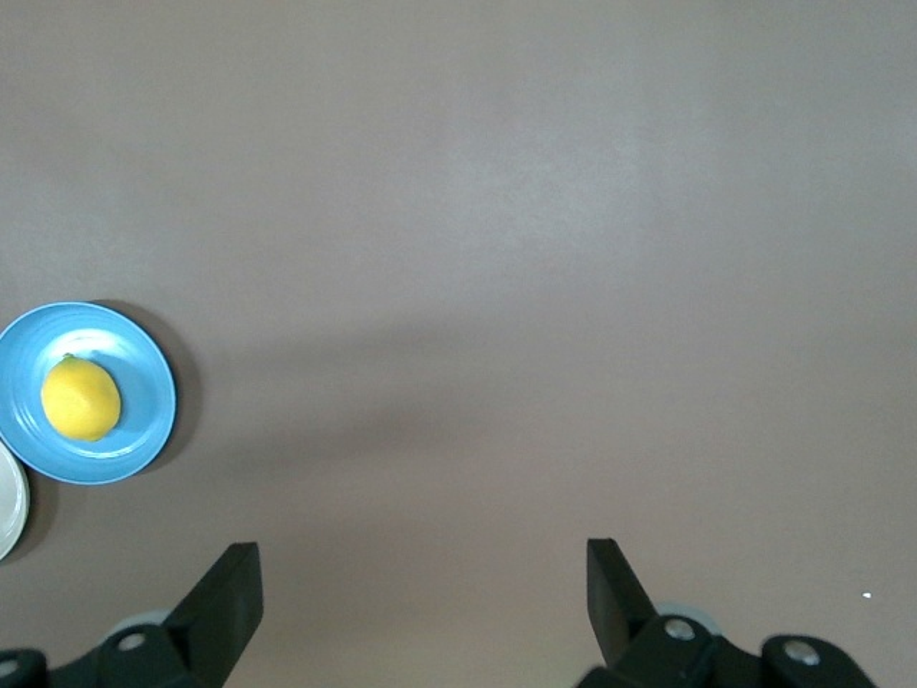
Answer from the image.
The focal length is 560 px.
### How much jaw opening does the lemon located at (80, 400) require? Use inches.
3.2 in

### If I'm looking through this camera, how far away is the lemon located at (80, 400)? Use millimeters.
541 mm

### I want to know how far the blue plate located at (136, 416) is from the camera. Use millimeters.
593 mm

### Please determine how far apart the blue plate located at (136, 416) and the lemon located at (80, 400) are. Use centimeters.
6.2 cm

